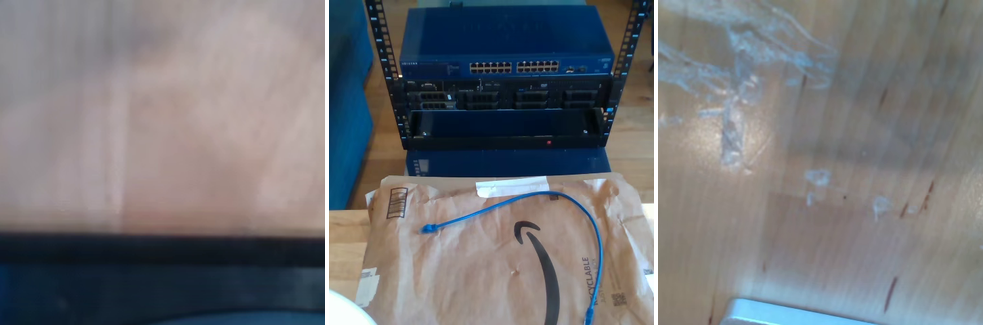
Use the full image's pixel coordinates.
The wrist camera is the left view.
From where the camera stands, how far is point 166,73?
10.9 cm

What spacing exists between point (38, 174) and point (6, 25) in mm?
28

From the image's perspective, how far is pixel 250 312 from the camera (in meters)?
0.137

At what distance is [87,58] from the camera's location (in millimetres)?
106

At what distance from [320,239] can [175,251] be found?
0.084 feet

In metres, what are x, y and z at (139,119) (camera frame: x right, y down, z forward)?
(-0.003, -0.006, 0.115)

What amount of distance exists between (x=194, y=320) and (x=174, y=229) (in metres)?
0.016

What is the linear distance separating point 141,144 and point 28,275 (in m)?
0.032

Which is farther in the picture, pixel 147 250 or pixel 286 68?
pixel 147 250

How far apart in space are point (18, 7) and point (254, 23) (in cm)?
3.1

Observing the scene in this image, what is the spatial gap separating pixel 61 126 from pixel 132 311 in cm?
4.2

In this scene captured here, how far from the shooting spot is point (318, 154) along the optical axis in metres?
0.123

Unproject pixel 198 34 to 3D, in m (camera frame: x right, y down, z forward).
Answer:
(0.005, -0.017, 0.104)

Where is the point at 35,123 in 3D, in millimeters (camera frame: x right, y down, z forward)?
(-18, -6, 114)

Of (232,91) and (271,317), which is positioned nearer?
(232,91)

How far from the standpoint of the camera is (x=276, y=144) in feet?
0.395

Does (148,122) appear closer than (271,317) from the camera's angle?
Yes

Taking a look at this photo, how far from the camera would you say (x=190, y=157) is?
0.398ft

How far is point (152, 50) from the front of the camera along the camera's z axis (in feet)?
0.347

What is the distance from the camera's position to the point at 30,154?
0.390 ft

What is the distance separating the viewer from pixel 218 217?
0.132 metres
